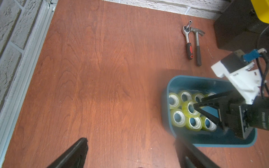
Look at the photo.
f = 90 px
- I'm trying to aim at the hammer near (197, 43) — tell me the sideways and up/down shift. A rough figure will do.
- 26cm to the right / 6cm up.
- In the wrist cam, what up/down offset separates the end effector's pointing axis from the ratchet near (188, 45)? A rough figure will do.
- 5cm up.
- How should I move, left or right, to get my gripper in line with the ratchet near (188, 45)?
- Right.
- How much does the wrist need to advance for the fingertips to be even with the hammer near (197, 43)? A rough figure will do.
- 35cm.
